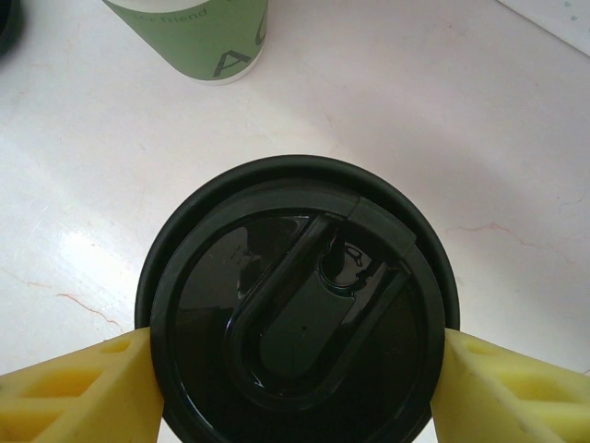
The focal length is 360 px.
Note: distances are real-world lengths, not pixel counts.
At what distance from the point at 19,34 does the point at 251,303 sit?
253 mm

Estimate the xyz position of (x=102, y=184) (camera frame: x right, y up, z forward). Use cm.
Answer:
(-11.7, 2.3, 22.2)

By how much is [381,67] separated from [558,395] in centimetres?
20.0

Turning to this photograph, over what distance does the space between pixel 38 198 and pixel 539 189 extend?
12.14 inches

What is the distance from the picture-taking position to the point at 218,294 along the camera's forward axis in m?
0.086

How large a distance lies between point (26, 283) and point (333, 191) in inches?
8.92

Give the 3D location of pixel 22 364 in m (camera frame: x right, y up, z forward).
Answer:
(-0.166, -0.087, 0.220)

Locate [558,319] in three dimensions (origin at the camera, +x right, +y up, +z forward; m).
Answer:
(0.160, -0.059, 0.217)

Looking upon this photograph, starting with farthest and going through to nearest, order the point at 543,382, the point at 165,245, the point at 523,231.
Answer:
1. the point at 523,231
2. the point at 165,245
3. the point at 543,382

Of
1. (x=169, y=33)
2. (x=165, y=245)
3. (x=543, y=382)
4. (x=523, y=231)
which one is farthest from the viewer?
(x=523, y=231)

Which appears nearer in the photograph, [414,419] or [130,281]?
[414,419]

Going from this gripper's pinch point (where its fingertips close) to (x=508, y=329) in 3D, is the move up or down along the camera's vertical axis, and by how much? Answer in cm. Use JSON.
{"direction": "down", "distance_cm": 3.1}

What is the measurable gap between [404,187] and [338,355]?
156mm

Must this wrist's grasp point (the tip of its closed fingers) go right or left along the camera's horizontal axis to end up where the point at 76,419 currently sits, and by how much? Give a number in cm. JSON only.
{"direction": "left", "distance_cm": 3.6}

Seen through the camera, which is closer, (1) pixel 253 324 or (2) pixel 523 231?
(1) pixel 253 324

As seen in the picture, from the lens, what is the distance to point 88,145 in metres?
0.223

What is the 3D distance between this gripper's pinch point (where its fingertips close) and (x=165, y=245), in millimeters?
44

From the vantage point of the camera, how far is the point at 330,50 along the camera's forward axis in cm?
22.2

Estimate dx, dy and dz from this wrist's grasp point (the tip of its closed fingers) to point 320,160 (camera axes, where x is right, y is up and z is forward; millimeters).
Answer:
(6, 50, 2)

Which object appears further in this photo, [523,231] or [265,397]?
[523,231]

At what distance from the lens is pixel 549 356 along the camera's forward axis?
0.217 m

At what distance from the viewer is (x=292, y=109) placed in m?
0.222

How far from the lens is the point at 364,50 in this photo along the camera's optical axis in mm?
222

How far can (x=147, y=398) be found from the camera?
0.266ft

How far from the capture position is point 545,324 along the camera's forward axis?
0.217m

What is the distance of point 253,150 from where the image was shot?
22.2cm

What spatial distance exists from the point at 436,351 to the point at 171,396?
0.063 metres
